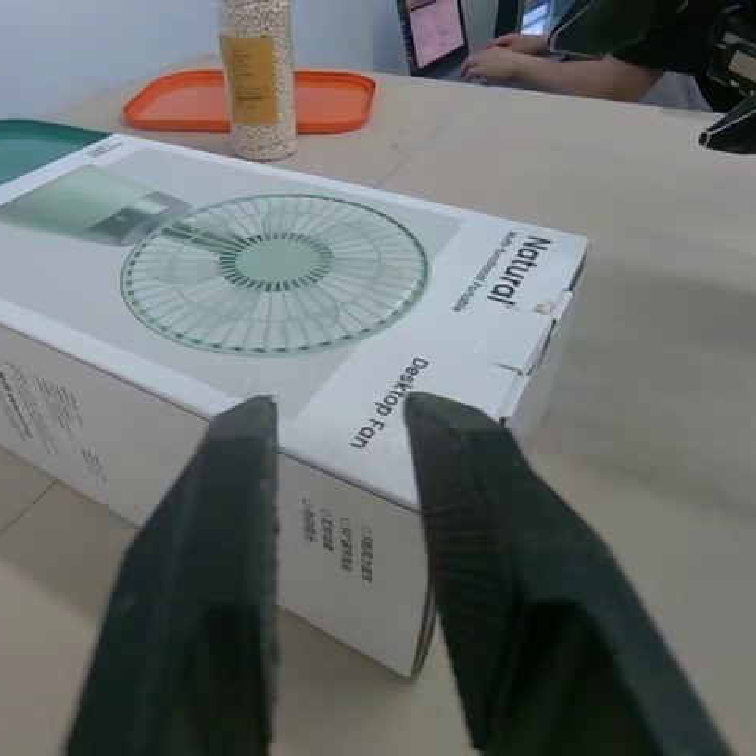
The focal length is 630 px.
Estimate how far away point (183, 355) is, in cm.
18.6
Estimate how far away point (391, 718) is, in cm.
18.5
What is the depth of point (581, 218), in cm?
43.1
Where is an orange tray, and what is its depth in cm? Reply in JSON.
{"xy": [186, 101], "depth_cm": 66.1}
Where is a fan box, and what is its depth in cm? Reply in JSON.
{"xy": [140, 284], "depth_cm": 21.7}
